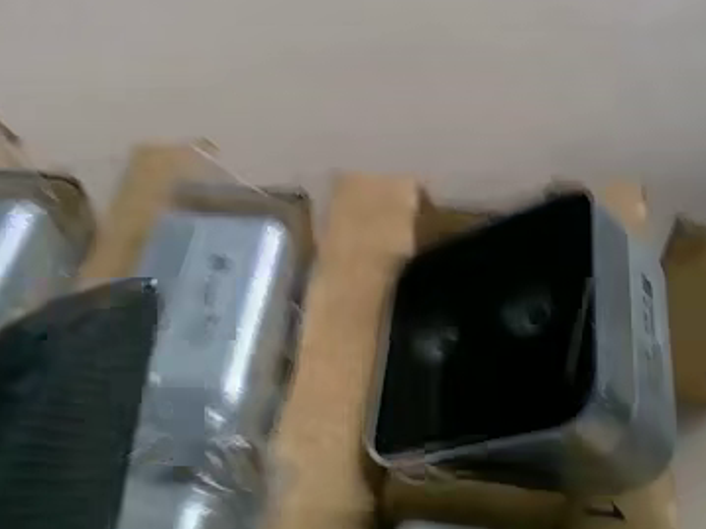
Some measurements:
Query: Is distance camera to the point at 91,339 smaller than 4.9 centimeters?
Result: nope
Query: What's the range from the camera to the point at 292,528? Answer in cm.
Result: 11.5 centimeters
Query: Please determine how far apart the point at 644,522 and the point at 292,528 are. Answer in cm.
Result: 5.2 centimeters
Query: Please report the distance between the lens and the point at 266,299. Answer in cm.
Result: 12.9 centimeters
